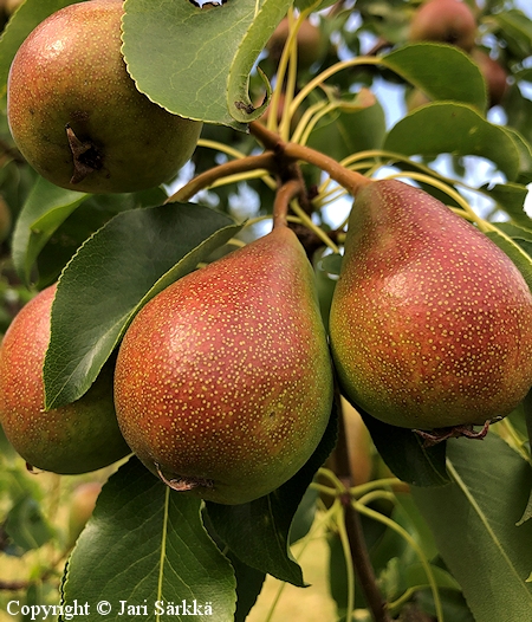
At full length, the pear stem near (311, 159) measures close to 4.0 centimeters.
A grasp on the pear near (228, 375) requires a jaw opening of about 5.5 centimeters.
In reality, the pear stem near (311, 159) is 0.4 centimeters wide.
